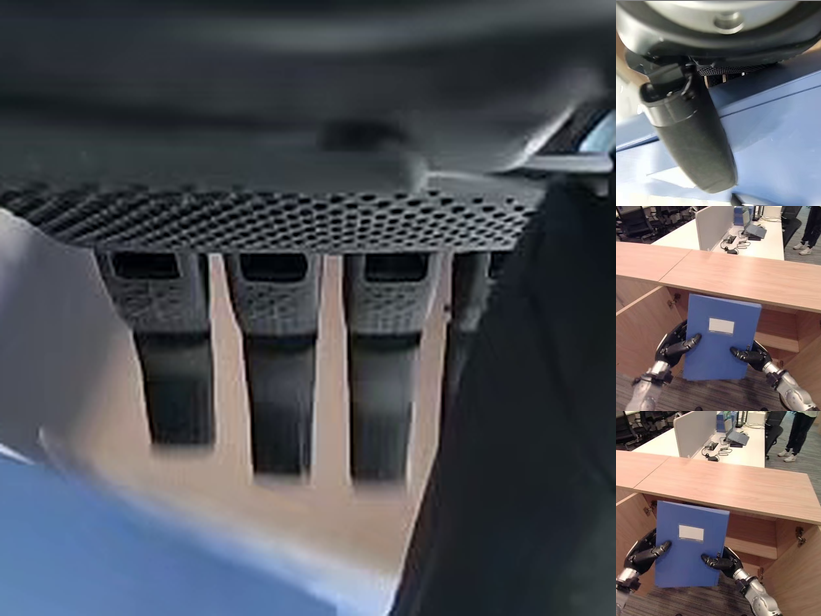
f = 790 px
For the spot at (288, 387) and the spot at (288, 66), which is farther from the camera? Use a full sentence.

Comparing the spot at (288, 387) with the spot at (288, 66), the object at greater depth is the spot at (288, 387).

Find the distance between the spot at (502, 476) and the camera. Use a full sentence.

Along the camera's viewing axis, the spot at (502, 476) is 6.1 cm out.

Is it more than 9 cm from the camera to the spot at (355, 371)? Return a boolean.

True

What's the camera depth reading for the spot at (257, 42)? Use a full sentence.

The estimated depth of the spot at (257, 42) from the camera is 4.9 cm.

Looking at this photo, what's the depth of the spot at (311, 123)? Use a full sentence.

The spot at (311, 123) has a depth from the camera of 5.6 cm.

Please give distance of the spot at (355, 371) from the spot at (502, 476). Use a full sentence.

The spot at (355, 371) and the spot at (502, 476) are 9.5 cm apart.

